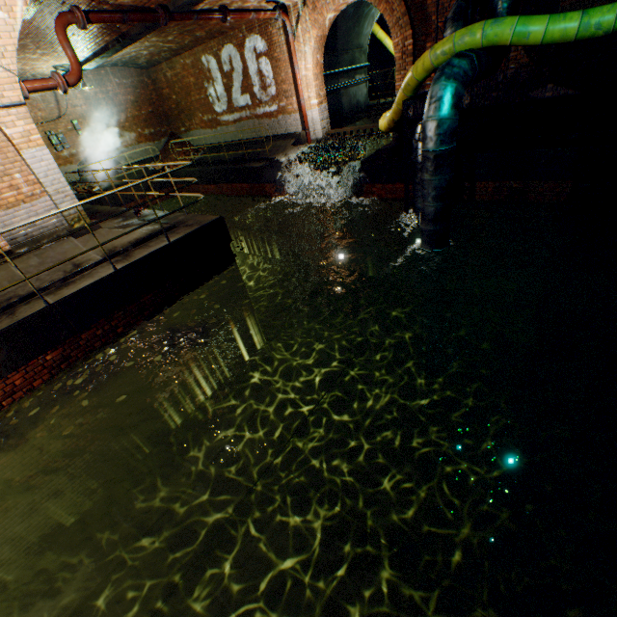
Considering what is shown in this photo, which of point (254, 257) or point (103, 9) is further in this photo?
point (254, 257)

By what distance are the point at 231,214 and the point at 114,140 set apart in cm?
739

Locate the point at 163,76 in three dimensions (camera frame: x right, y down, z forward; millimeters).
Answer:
(-7444, -11896, 15828)

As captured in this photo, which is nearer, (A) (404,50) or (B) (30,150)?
(B) (30,150)

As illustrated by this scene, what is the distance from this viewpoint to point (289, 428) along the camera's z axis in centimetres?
831

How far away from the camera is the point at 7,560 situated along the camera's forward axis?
579 centimetres

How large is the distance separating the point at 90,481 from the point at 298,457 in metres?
4.59

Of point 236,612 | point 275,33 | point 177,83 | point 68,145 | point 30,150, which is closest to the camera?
point 236,612

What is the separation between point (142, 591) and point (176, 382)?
4.07m

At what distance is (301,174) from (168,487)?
10405 millimetres

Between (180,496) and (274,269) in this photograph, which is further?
(274,269)

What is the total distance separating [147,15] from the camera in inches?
287

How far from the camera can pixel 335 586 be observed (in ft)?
18.9

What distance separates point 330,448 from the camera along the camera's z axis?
791 cm

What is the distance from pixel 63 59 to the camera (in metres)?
10.7

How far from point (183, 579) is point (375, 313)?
881cm

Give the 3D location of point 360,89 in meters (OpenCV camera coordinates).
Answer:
(2.49, -10.59, 14.90)

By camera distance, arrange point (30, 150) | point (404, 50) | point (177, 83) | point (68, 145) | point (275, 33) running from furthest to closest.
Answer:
point (177, 83) → point (68, 145) → point (275, 33) → point (404, 50) → point (30, 150)

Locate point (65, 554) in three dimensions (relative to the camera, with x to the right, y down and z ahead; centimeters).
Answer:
(-498, 504, 632)

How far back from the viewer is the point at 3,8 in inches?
201

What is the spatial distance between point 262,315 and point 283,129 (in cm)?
810

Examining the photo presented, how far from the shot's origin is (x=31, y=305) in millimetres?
5586

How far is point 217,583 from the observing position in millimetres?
6066
